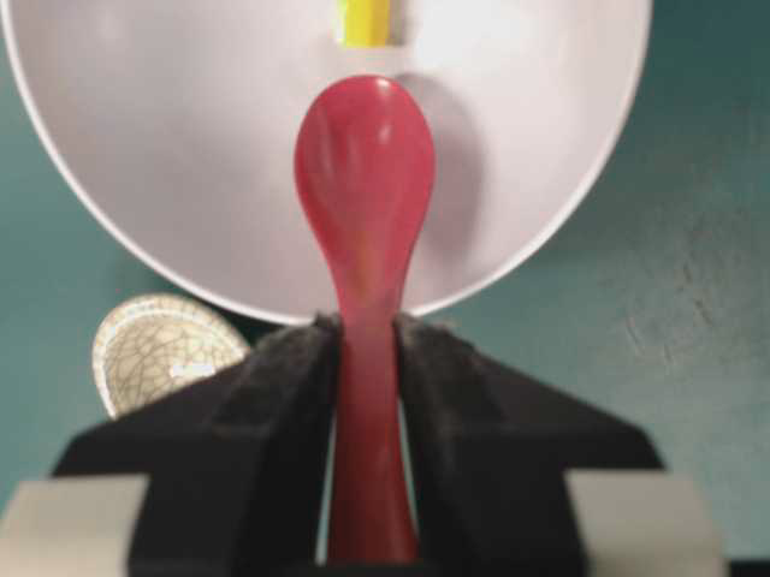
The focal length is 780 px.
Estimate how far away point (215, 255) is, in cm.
22.4
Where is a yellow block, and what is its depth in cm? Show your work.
Pixel: (365, 18)
Edge pixels: (341, 23), (389, 23)
Span in pixels = 389 - 341 = 48 px
Real span ≈ 1.5 cm
Depth = focal length · real span / span in pixels = 780 · 1.5 / 48 = 24.4 cm
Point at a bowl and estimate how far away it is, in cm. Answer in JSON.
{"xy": [166, 107], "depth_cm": 22.9}
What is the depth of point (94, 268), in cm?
29.7
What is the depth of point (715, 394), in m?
0.287
